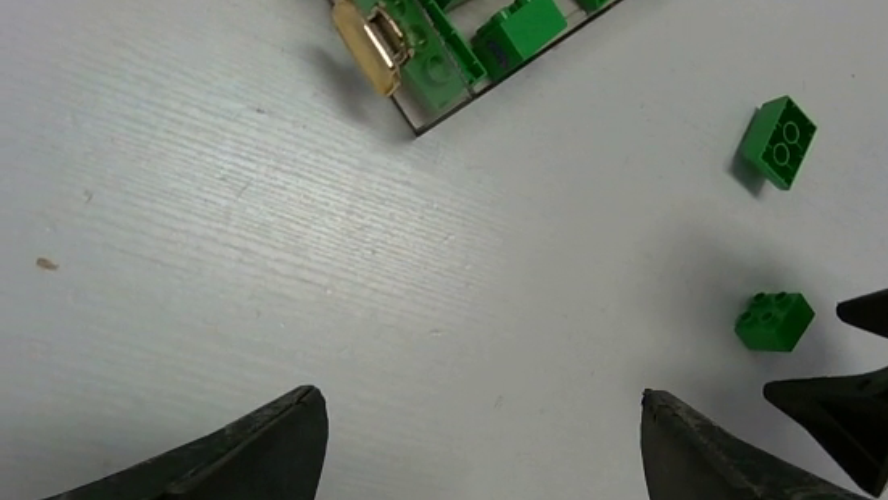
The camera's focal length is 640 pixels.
To reach the horizontal middle of the picture, the dark green lego at (775,321) must slide left.
To get the green brick at (521,28) to the position of the dark green lego at (775,321), move it in camera terms 15.2cm to the right, 13.0cm down and 8.7cm forward.
